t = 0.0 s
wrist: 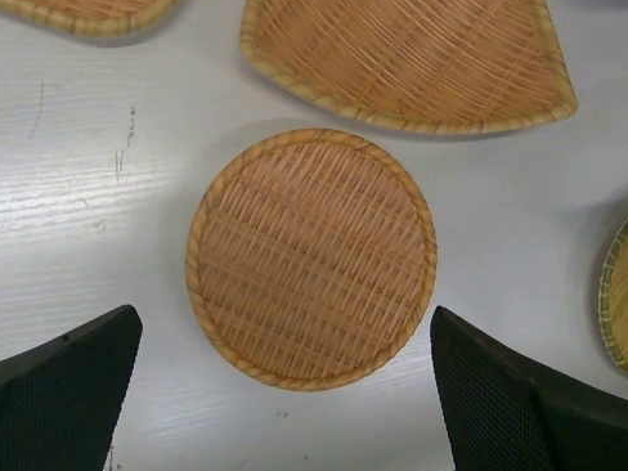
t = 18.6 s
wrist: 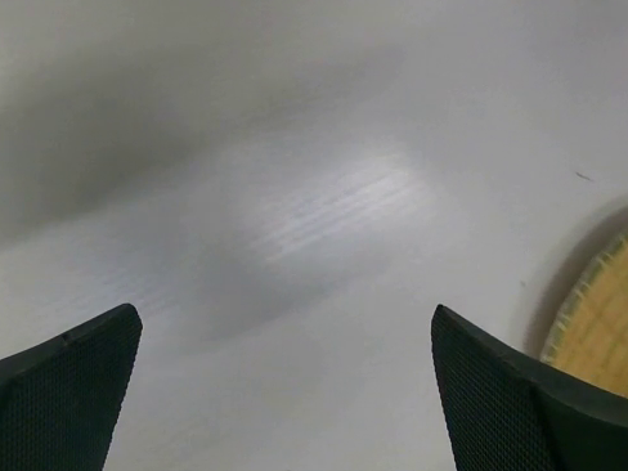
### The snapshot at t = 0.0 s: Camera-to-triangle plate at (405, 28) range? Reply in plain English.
The range from the camera to the triangle plate at (405, 28) is 36.1 centimeters.

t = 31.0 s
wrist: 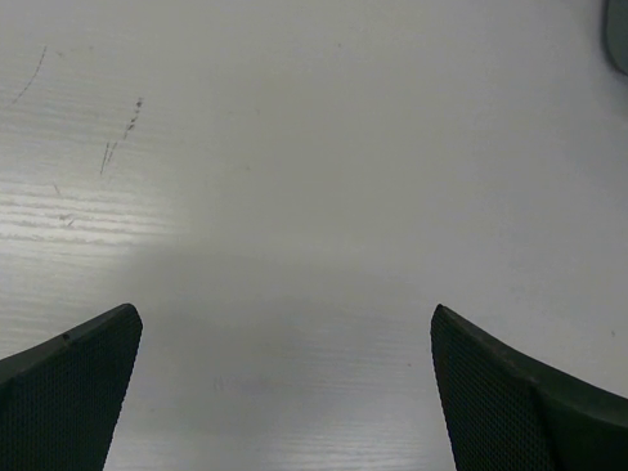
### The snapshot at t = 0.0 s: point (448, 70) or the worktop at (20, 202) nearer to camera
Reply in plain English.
In the depth comparison of point (448, 70) and the worktop at (20, 202), the closer one is the worktop at (20, 202).

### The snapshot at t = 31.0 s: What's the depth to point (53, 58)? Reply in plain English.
In camera coordinates, point (53, 58) has a depth of 26.6 centimeters.

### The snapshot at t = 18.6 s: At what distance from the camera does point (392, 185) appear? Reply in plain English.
The camera is separated from point (392, 185) by 23.7 centimeters.

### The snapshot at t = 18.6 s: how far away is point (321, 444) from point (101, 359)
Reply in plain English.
Point (101, 359) and point (321, 444) are 18.0 centimeters apart.

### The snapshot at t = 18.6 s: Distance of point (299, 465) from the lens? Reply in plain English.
Looking through the camera, point (299, 465) is about 26.5 centimeters away.

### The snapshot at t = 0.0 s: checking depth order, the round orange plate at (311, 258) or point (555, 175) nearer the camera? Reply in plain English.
Out of the round orange plate at (311, 258) and point (555, 175), closest to the camera is the round orange plate at (311, 258).

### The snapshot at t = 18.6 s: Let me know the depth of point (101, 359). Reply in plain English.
The z-distance from the camera to point (101, 359) is 11.9 centimeters.

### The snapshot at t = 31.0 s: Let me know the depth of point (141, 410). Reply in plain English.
Point (141, 410) lies at roughly 27.3 centimeters from the camera.

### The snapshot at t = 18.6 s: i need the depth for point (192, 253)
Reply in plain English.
Seen from the camera, point (192, 253) lies at a depth of 20.0 centimeters.

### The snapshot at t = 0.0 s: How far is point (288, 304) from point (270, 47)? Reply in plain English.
Straight-line distance, point (288, 304) to point (270, 47): 16.6 centimeters.

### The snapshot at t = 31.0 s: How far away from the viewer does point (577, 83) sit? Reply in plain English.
The distance from the camera to point (577, 83) is 38.1 centimeters.

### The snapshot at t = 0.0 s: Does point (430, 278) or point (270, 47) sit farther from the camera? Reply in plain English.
Between point (430, 278) and point (270, 47), the greater distance from the camera belongs to point (430, 278).

